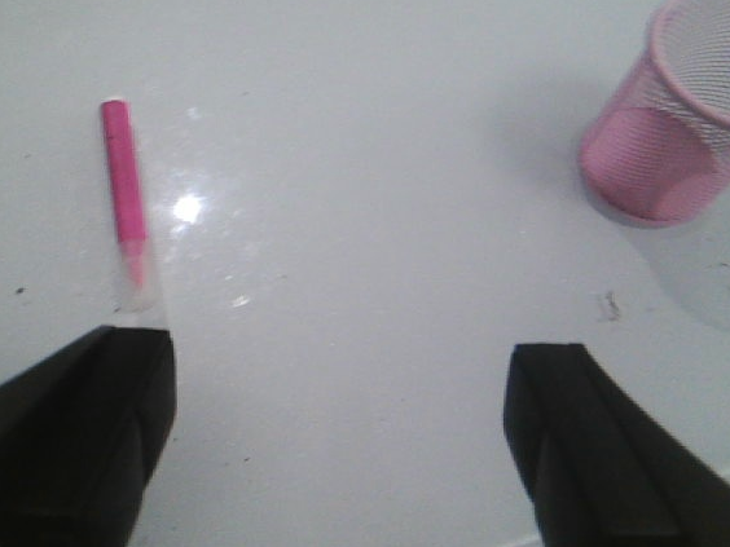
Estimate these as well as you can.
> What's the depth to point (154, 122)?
37.9 centimetres, roughly.
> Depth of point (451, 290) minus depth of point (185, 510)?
By about 4.9 centimetres.
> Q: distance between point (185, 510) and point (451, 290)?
Best guess: 16.9 centimetres.
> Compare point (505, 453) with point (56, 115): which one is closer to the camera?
Point (505, 453) is in front.
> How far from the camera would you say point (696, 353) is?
Depth: 34.0 centimetres.
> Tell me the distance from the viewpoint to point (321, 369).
It's about 32.6 centimetres away.
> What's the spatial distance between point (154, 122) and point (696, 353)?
About 33.1 centimetres.
